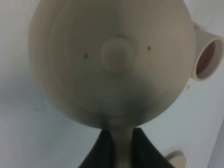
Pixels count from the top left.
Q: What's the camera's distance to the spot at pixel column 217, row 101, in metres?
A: 0.474
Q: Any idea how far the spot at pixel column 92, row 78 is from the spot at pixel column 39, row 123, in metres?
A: 0.090
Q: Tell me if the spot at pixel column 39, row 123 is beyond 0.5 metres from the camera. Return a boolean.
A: false
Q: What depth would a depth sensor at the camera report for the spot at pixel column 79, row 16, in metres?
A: 0.149
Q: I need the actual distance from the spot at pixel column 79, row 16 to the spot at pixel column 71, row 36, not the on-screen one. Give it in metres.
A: 0.015
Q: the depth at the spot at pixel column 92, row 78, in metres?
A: 0.154
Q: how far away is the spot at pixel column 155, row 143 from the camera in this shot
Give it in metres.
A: 0.368
